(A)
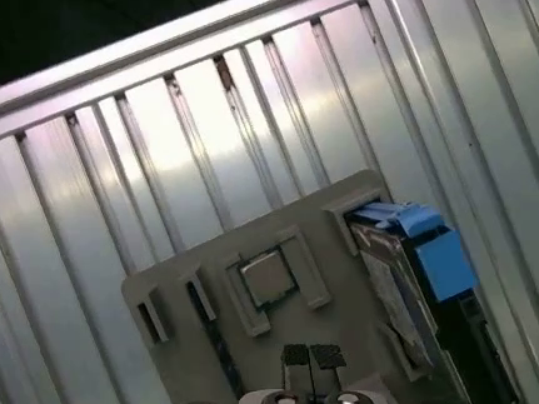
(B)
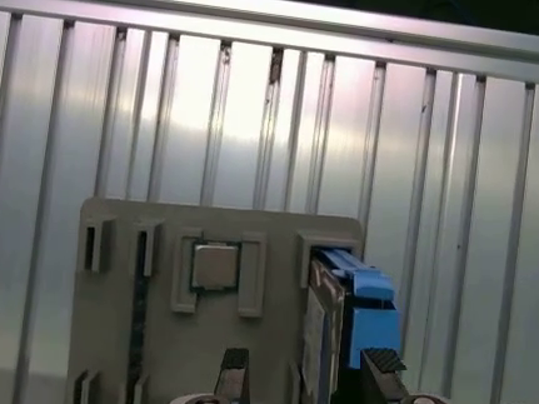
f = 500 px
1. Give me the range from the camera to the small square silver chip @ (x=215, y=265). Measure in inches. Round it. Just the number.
14
